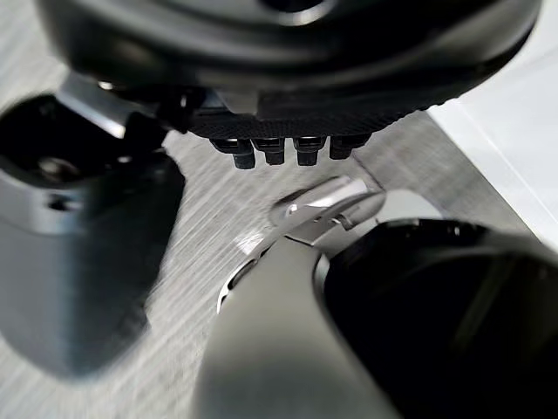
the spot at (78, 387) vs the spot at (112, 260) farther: spot at (78, 387)
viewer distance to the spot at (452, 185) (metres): 0.56
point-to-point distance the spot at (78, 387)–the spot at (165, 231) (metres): 0.96
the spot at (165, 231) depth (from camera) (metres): 0.09
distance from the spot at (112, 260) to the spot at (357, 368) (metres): 0.07
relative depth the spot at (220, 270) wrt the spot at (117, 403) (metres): -0.10
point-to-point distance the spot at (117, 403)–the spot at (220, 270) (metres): 0.51
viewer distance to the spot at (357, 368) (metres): 0.07
